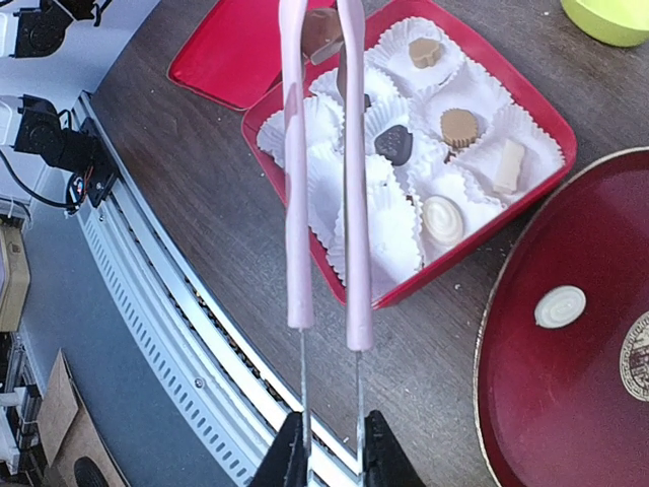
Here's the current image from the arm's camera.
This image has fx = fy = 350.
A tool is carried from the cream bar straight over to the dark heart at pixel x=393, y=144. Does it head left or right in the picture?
left
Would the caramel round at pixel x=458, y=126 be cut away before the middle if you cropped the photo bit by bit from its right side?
yes
